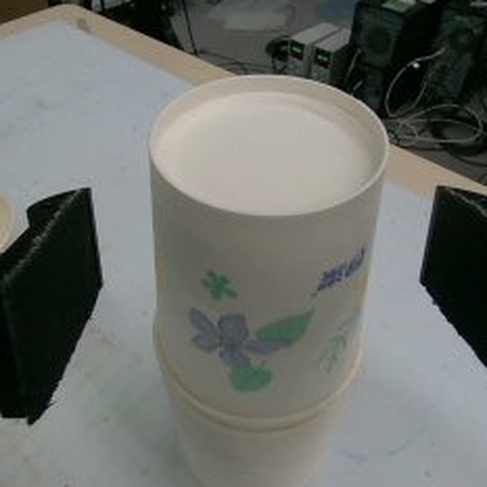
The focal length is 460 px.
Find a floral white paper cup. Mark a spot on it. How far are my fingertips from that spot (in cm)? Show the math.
Where the fingertips would meet: pixel (261, 266), depth ~ 11.2 cm
Floral white paper cup: pixel (270, 147), depth ~ 10.4 cm
Forward = object depth - fingertip depth = 10.4 - 11.2 = -0.8 cm
Right of the fingertips ~ 0.2 cm
Down from the fingertips ~ -2.8 cm
Straight-line distance = sqrt(forward**2 + right**2 + down**2) = sqrt((-0.8)**2 + 0.2**2 + (-2.8)**2) = 2.9 cm
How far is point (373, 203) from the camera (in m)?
0.095
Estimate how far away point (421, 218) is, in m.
0.337
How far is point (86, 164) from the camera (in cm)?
38.4
